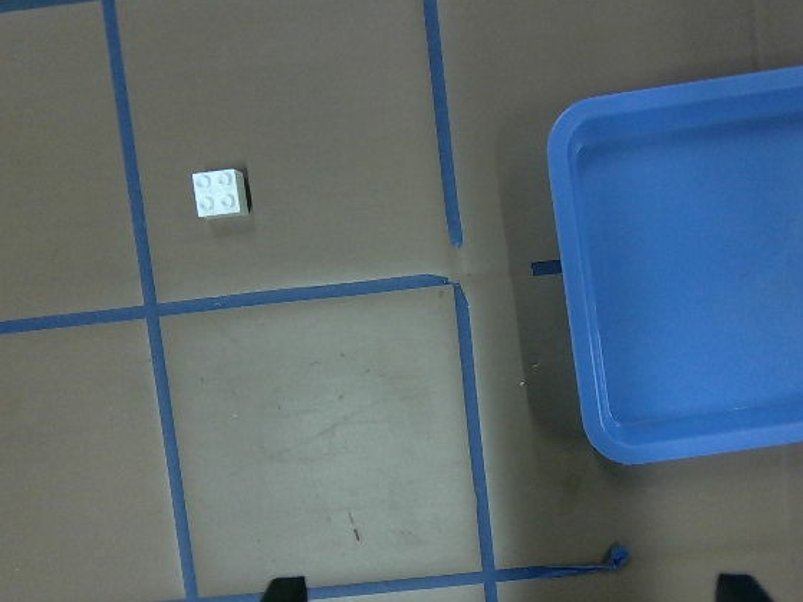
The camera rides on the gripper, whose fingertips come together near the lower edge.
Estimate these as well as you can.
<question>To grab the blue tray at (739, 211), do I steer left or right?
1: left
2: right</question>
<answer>2</answer>
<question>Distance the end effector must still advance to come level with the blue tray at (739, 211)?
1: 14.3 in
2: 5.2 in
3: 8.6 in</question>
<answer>1</answer>
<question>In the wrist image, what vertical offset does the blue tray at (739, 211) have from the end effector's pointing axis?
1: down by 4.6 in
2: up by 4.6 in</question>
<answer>2</answer>
